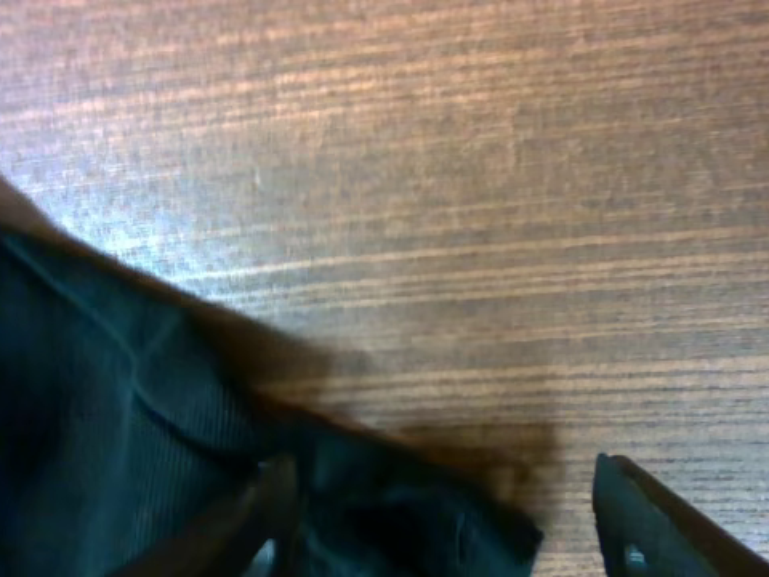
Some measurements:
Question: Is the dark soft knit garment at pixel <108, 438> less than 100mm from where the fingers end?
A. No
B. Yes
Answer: B

